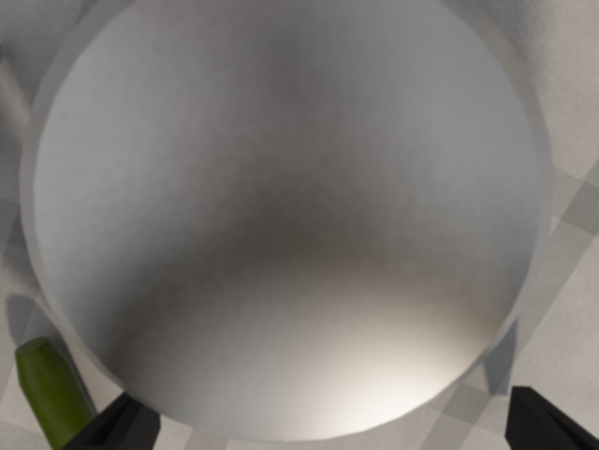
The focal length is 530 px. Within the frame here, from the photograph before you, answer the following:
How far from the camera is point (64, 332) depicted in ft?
0.41

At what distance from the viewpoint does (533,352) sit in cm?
12.8

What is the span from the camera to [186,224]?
80 mm

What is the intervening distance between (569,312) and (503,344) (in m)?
0.02

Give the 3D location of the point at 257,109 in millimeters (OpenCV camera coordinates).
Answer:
(-6, -17, 75)

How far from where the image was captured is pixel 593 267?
0.12m

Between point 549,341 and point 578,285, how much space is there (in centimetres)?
1.5

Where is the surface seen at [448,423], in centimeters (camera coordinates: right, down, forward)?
(3.8, 5.0, 13.3)

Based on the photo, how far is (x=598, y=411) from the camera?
133mm

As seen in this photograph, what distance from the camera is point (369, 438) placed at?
134 mm

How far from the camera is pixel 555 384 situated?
131mm

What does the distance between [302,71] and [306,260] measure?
2.8 cm

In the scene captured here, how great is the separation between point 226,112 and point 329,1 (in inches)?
0.81

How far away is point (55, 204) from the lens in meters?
0.08
